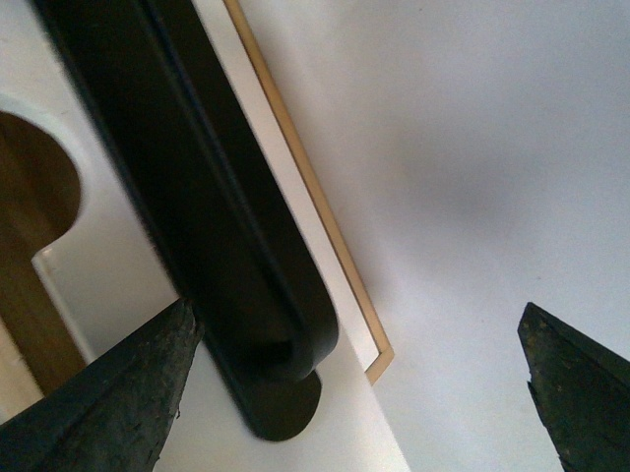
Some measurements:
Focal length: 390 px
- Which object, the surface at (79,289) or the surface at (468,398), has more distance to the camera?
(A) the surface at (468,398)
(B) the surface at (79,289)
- (A) the surface at (468,398)
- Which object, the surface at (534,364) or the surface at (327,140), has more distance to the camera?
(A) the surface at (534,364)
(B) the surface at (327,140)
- (B) the surface at (327,140)
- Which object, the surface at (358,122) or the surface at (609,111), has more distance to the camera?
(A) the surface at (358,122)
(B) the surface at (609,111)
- (A) the surface at (358,122)
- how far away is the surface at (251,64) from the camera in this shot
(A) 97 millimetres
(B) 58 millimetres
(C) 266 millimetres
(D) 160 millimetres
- (C) 266 millimetres
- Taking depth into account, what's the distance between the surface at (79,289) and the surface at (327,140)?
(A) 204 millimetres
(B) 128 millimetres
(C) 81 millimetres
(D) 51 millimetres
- (A) 204 millimetres
